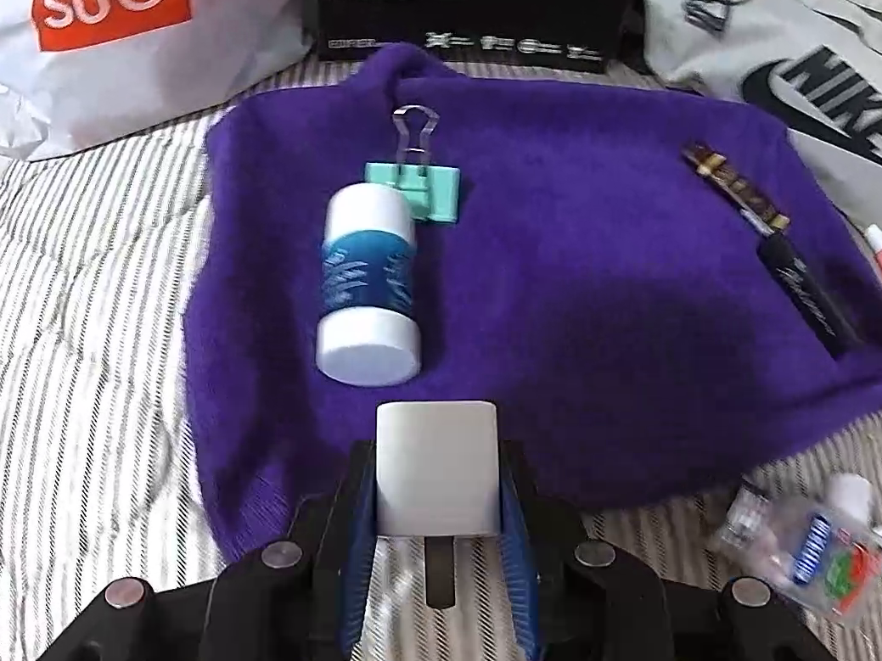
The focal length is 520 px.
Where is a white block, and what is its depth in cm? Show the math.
Location: (436, 467)
Edges: (436, 401), (438, 537)
Span in the image = sqrt((438 - 436)**2 + (537 - 401)**2) = 136 px
Physical span ~ 2.8 cm
Distance from the camera = focal length * physical span / span in the image = 520 * 2.8 / 136 = 10.7 cm
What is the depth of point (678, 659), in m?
0.060
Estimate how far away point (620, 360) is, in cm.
21.7
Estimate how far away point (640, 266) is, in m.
0.244
